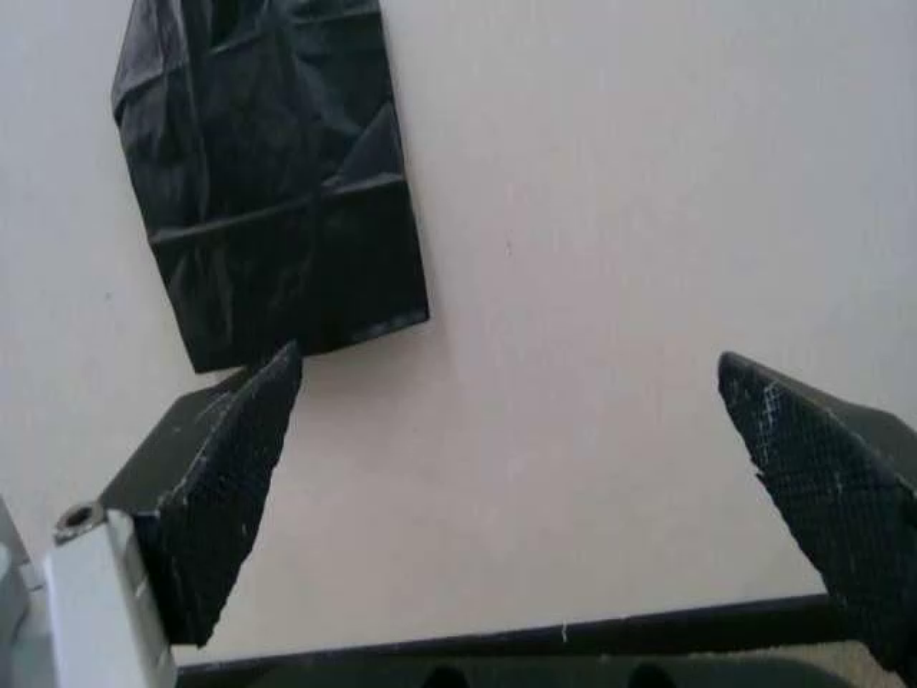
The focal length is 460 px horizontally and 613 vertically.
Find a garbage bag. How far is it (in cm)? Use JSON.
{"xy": [252, 106], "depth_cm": 45.9}
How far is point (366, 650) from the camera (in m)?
0.680
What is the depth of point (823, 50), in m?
0.424
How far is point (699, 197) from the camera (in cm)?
47.0
